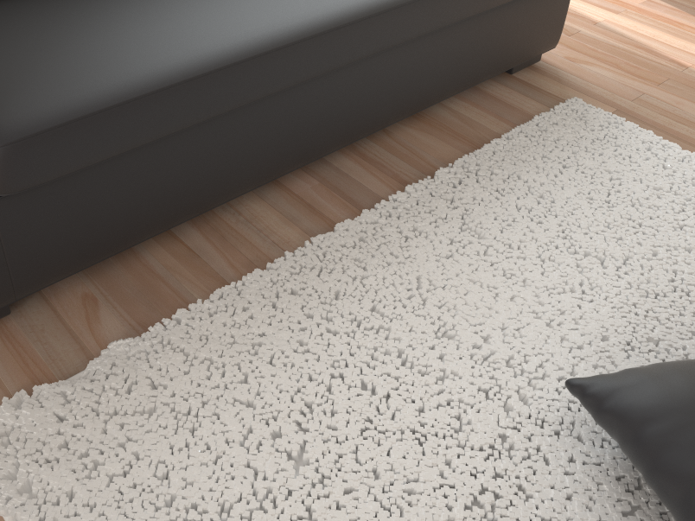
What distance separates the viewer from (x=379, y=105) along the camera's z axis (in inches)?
83.3

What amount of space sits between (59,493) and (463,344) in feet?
2.73

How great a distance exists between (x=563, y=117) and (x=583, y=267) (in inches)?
27.1

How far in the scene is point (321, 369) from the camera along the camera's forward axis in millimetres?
1559

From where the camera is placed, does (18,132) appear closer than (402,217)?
Yes

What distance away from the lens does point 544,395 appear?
155 cm

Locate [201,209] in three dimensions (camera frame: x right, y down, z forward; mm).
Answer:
(-357, -125, 1849)

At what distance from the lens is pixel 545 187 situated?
81.5 inches

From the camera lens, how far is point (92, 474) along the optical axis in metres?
1.35

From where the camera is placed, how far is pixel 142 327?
1.66 metres

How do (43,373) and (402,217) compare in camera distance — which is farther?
(402,217)

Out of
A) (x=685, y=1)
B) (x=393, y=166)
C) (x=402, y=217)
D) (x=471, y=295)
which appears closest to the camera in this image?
(x=471, y=295)

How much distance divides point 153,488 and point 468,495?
21.5 inches

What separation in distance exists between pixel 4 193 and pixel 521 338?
1102 millimetres

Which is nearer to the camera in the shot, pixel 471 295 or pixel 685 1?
pixel 471 295

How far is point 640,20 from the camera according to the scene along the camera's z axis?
302 cm

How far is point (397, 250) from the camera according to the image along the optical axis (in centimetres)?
184

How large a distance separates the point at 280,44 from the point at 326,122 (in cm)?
33

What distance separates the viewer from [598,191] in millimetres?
2082

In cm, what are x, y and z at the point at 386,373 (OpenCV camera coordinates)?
(8, 23, 157)

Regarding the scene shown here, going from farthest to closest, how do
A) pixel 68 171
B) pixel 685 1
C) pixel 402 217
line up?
pixel 685 1 > pixel 402 217 > pixel 68 171

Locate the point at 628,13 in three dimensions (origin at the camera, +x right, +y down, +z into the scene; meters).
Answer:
(1.15, -1.01, 3.07)

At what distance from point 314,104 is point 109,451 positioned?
38.3 inches
